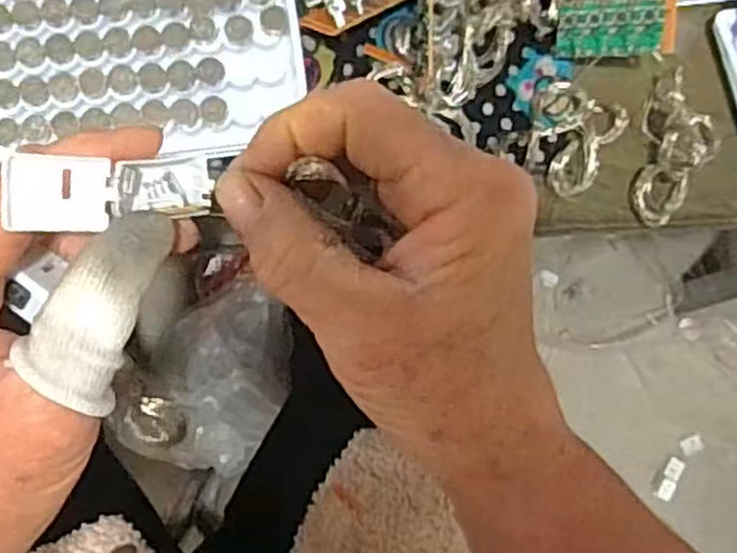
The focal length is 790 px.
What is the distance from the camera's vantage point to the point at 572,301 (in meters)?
1.065

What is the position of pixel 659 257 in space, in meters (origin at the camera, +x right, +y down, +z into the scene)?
(0.373, -0.022, 1.092)

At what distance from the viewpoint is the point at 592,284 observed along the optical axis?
1.072 meters

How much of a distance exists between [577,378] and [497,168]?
865mm

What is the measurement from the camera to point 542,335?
1048 mm

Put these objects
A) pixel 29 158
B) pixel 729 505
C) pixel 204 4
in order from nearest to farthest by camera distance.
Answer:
pixel 29 158, pixel 204 4, pixel 729 505

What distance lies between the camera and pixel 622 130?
1.128 feet

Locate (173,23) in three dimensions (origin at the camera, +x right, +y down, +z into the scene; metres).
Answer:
(-0.078, -0.100, 0.312)

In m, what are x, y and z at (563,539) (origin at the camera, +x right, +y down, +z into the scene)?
(0.055, 0.076, 0.234)

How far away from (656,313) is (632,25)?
0.801 m

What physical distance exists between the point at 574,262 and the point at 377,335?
91.1cm

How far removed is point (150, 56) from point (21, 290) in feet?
0.433

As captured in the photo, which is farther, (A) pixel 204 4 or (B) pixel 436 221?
(A) pixel 204 4

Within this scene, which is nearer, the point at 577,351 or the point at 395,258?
the point at 395,258

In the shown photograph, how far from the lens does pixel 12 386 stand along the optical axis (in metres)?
0.196

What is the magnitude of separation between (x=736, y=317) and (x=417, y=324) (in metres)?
0.983

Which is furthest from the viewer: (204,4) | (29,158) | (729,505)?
(729,505)

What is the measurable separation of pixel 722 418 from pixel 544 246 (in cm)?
31.0

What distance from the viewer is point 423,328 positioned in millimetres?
203

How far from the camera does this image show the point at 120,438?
2.825 feet

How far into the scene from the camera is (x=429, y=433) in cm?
21.4

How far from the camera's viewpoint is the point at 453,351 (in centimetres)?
20.6

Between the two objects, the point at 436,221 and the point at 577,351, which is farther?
the point at 577,351
